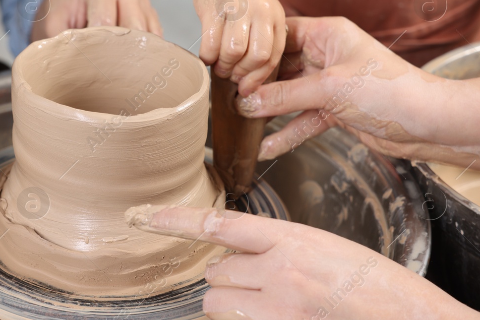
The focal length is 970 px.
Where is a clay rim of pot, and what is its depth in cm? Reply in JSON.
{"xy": [80, 53], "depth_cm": 74.7}
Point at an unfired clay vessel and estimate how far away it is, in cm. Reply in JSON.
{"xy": [103, 162], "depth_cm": 66.1}
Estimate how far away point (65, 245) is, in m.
0.687
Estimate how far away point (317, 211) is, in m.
0.844
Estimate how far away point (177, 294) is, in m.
0.684
